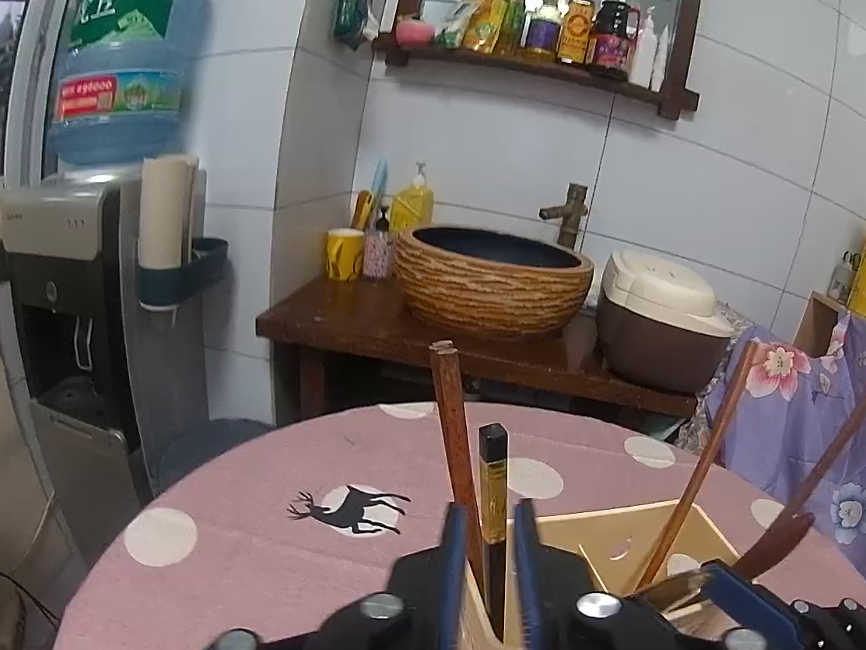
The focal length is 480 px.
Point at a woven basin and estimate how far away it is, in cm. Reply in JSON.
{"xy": [486, 283], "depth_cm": 75.1}
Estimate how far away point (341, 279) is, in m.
1.006
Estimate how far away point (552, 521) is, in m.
0.226
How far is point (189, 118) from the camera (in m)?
0.652
